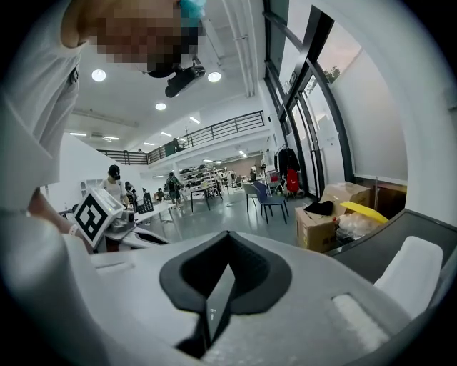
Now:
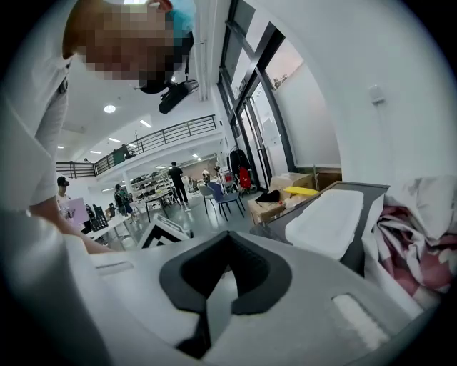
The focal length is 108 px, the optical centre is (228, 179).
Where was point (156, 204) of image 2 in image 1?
[200, 194]
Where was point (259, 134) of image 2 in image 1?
[313, 132]
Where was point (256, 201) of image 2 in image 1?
[305, 210]
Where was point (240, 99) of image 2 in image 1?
[291, 94]
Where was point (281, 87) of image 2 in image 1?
[339, 79]
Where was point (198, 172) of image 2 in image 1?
[244, 168]
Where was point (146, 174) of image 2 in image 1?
[194, 166]
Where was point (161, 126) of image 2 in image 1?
[209, 122]
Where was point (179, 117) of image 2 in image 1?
[226, 113]
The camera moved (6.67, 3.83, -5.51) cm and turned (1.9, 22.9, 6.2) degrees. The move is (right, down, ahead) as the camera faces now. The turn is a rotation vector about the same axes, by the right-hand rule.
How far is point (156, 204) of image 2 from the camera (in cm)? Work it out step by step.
Same point in image 1: (200, 194)
Lens distortion: too large to triangulate
Depth by eye: about 416.5 cm
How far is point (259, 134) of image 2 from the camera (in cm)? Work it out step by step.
Same point in image 1: (313, 132)
Lens distortion: too large to triangulate
Depth by eye: about 220.1 cm
